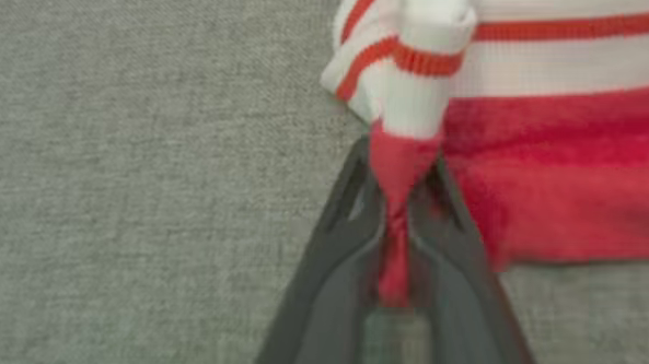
Operator: Which is further off, point 367,268 or point 244,247? Answer in a sentence.
Robot: Point 244,247, it's more distant.
Operator: Please report the distance between the lens and point 65,124. Measure in millimetres. No need to be exact. Tell me briefly.
Robot: 128 mm from the camera.
Operator: What is the distance between the camera and point 132,65, in millimetres? No need to be exact. Tell me briefly.
Robot: 131 mm from the camera.
Operator: How far from the camera would you say point 532,13 is, in millimetres? No need to be exact. Answer in a sentence.
Robot: It's about 94 mm away.
Operator: How far away from the viewer does point 466,150 sit, in millimetres? No need to be exact. Tell me briefly.
Robot: Looks like 98 mm.
Operator: What's the 3D distance point 244,247 to point 132,65, in millimetres? No need to be exact. Answer in a sentence.
Robot: They're about 57 mm apart.
Operator: Distance from point 466,150 to point 367,268, in millimetres? No need to be exact. Tell me briefly.
Robot: Looks like 34 mm.
Operator: Estimate depth: point 233,277. Measure in millimetres. No need to be exact. Answer in a sentence.
Robot: Point 233,277 sits about 104 mm away.
